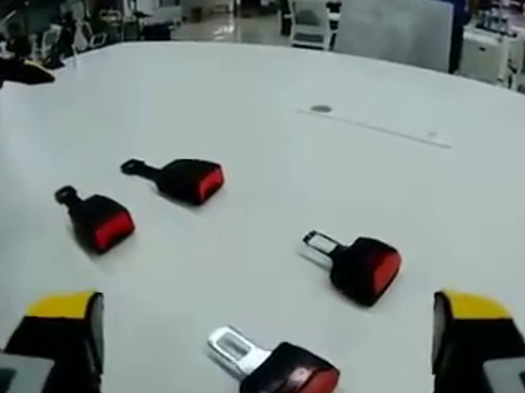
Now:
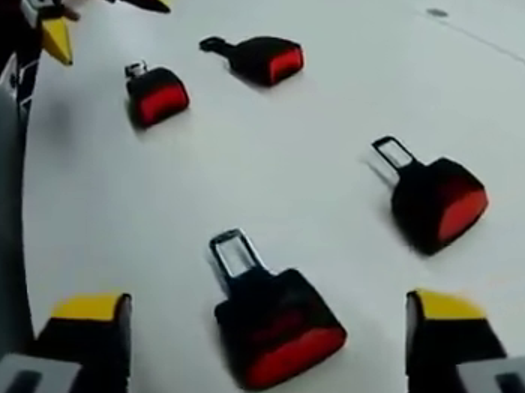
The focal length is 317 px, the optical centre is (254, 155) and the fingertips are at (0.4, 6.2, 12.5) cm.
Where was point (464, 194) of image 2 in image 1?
[383, 258]
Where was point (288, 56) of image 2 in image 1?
[211, 176]
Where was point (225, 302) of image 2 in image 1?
[244, 379]
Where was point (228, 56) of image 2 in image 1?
[154, 179]
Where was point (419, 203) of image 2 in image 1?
[352, 273]
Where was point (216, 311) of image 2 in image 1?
[240, 389]
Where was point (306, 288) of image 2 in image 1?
[300, 351]
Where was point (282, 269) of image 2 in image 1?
[275, 345]
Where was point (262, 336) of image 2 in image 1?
[282, 392]
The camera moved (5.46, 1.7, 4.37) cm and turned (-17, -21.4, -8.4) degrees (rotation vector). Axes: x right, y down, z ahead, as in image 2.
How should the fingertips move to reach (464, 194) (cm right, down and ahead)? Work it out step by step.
Same point in image 1: (383, 258)
Lens distortion: too large to triangulate
Depth by eye ≈ 14.5 cm
Right of the camera ≈ 11.5 cm
Down from the camera ≈ 2.1 cm
Offset = (right, down, depth) − fingertips = (11.5, 2.1, 14.5) − (0.4, 6.2, 12.5) = (11.1, -4.1, 2.0) cm
Between the fingers? no
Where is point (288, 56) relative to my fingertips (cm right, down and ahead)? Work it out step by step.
Same point in image 1: (211, 176)
Lens distortion: small
Without the rotation = (211, 176) rotated by (17, 21.4, 8.4) degrees = (337, 81)
Disparity in x = 337 − 288 = 49 px
Pixels from centre = 337 − 254 = 83 px
Depth = (focal length × move right − pixels from centre × move ahead) / disparity = (317 × 5.46 − 83 × 4.37) / 49 = (1730.82 − 362.71) / 49 = 1368.11 / 49 = 27.9 cm
Right of the camera ≈ 3.2 cm
Down from the camera ≈ -9.1 cm
Offset = (right, down, depth) − fingertips = (3.2, -9.1, 27.9) − (0.4, 6.2, 12.5) = (2.8, -15.3, 15.4) cm
Between the fingers? no
